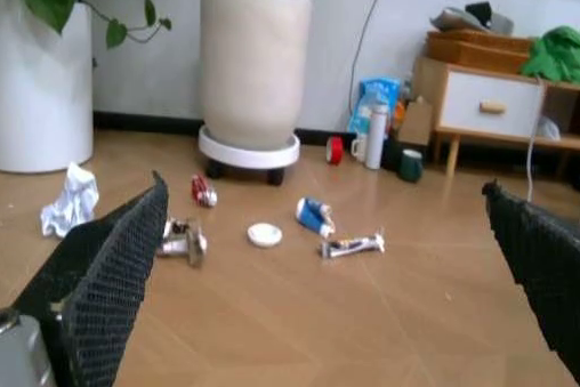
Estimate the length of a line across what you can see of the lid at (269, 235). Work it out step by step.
True span ≈ 9.7 cm
Opposite edges: (247, 235), (282, 235)
Span in the image = 282 - 247 = 35 px
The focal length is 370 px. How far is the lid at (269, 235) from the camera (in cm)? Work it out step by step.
Depth = focal length · true span / span in the image = 370 · 9.7 / 35 = 102.5 cm
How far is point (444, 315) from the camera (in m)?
0.835
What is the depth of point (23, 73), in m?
1.082
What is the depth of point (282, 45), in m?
1.202
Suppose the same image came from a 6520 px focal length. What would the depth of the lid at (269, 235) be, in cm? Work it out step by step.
Depth = focal length · true span / span in the image = 6520 · 9.7 / 35 = 1807.0 cm
